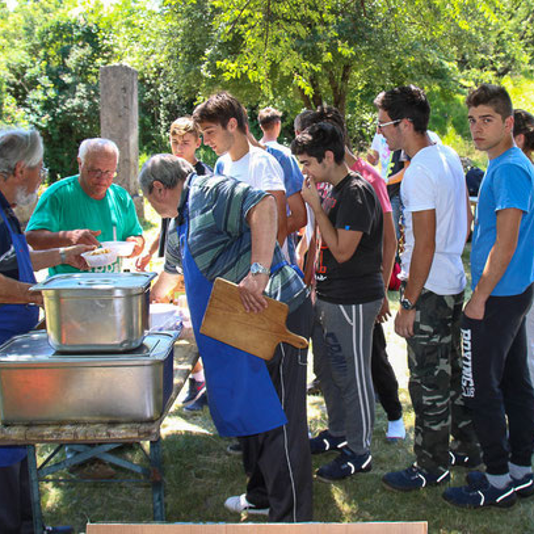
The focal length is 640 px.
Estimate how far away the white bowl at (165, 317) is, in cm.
298.2
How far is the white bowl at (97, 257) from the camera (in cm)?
300.8
